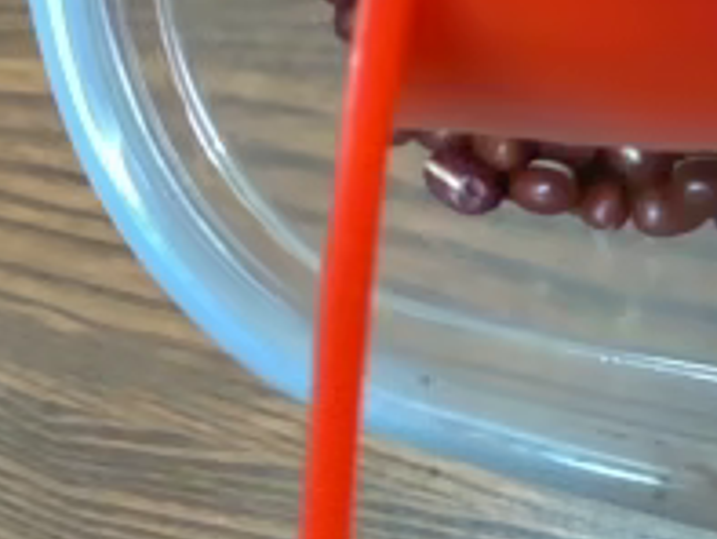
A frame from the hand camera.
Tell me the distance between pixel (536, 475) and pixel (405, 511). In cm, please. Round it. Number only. 3
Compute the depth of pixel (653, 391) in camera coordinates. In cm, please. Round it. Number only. 17
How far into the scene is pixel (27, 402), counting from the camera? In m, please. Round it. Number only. 0.25
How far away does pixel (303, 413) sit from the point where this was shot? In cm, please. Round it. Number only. 21
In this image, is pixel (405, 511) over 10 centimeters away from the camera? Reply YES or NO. YES
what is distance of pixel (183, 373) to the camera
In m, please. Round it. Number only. 0.22
